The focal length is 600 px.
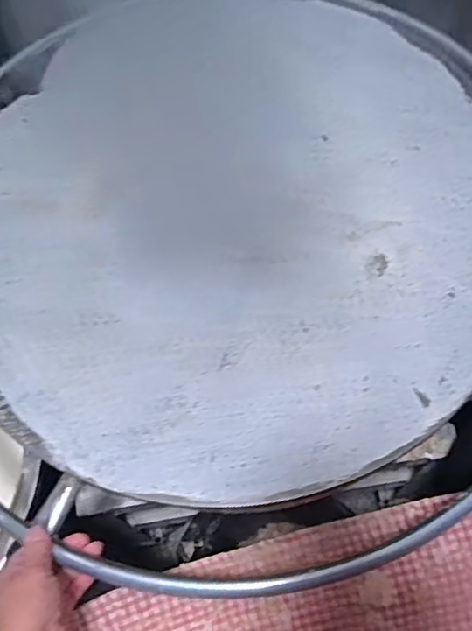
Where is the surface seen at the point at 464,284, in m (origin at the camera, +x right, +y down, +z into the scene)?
(0.212, -0.027, 0.558)

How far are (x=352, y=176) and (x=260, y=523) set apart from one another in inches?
22.32

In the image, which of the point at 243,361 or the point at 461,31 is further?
the point at 461,31

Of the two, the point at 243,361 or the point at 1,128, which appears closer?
the point at 243,361

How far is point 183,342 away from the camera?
1.798 ft

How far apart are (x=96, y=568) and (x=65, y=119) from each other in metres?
0.449

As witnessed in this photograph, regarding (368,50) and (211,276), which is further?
(368,50)

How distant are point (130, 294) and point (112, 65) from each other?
0.873ft

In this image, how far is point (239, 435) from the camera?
508 mm

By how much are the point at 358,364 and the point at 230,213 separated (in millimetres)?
194

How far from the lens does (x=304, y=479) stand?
0.487 m

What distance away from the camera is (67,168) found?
63.9 centimetres

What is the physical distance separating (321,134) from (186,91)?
14.7cm

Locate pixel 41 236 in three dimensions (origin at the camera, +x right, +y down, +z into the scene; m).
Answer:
(-0.188, -0.073, 0.611)

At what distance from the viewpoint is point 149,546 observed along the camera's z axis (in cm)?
92.7

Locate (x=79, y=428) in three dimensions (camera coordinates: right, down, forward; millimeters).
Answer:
(-136, 99, 520)

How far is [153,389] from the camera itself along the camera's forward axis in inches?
20.98

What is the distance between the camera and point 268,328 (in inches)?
21.66

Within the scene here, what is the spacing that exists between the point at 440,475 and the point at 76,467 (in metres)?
0.543

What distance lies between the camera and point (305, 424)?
506 mm

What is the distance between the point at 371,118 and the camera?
0.649 meters

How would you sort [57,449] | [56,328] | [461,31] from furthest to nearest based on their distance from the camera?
[461,31] → [56,328] → [57,449]

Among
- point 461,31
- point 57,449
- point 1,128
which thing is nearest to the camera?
point 57,449
